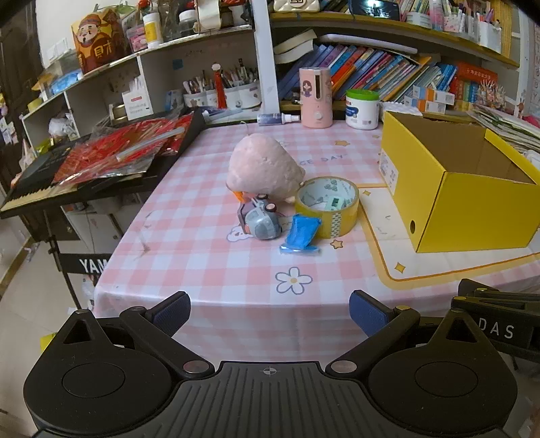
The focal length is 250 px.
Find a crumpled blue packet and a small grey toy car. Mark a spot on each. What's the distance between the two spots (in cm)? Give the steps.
Crumpled blue packet: at (301, 236), depth ≈ 29.2 cm
Small grey toy car: at (262, 221), depth ≈ 30.3 cm
Gap across the image ≈ 4.9 cm
Depth gap = 30.3 - 29.2 = 1.1 cm
Distance = √(gap across the image² + depth gap²) = √(4.9² + 1.1²) = 5.0 cm
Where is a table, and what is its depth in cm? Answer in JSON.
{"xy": [209, 276], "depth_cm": 29.0}
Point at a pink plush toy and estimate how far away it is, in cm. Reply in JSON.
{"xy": [265, 167], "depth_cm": 29.4}
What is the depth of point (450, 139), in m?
0.367
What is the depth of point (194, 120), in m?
0.663
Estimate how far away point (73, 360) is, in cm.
5.0
